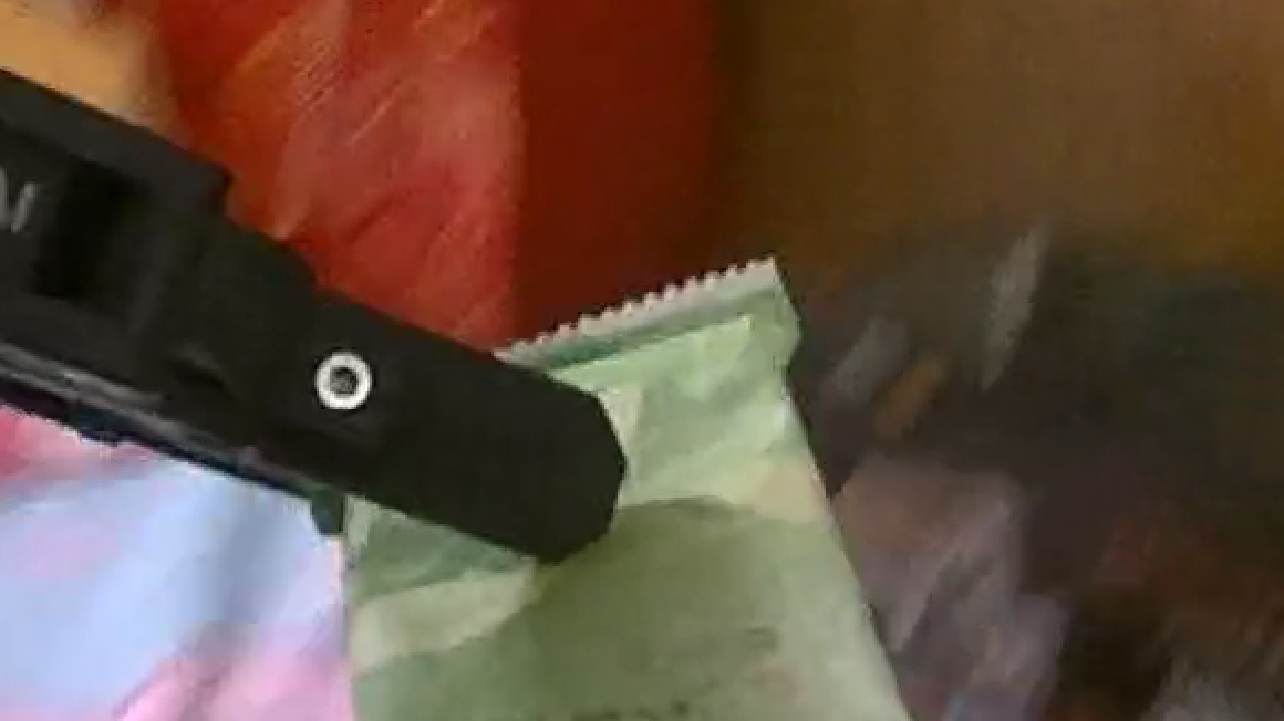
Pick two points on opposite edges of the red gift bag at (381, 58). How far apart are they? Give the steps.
Actual size ~ 17.8 cm
Opposite edges: (165, 63), (714, 52)
Apparent size = sqrt((714 - 165)**2 + (63 - 52)**2) = 549 px
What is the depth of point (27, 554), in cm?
40.0
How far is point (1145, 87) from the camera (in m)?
0.394
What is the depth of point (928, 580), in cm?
33.1
